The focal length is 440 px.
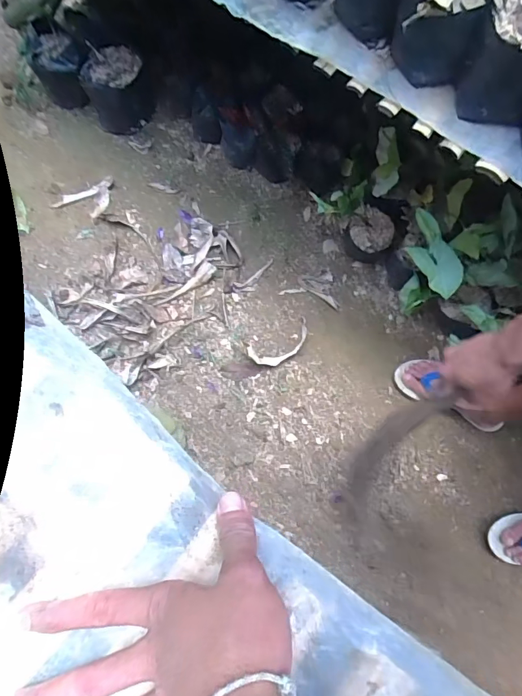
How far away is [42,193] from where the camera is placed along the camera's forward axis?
3.996 ft

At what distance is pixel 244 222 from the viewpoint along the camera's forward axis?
1.181 metres

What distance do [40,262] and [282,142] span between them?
0.701m

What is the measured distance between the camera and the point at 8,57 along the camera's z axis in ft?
4.559

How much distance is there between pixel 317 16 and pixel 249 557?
75.4 cm

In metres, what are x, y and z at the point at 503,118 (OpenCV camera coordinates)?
(0.328, -0.310, 0.590)

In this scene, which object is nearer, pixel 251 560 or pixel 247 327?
pixel 251 560

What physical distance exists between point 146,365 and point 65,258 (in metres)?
0.390

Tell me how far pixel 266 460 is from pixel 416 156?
79.4 centimetres

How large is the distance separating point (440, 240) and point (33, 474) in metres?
0.866

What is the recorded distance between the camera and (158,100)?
122.7 centimetres

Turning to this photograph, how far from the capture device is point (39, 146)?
1.270 metres

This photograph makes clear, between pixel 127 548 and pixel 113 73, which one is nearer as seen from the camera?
pixel 127 548

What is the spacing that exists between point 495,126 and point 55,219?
3.453ft

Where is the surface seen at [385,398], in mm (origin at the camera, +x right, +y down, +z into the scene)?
(296, 120, 1037)

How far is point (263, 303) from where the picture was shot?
1.117m

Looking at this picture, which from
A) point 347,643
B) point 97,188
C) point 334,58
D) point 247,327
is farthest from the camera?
point 97,188

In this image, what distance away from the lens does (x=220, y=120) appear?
1.122 m

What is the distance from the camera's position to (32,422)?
0.284 m

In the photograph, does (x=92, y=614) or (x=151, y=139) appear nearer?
(x=92, y=614)

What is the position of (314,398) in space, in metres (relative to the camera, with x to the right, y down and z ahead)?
(0.128, 0.120, 1.035)

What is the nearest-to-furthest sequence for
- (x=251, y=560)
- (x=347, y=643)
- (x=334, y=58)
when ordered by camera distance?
(x=251, y=560)
(x=347, y=643)
(x=334, y=58)

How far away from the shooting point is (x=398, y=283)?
42.32 inches
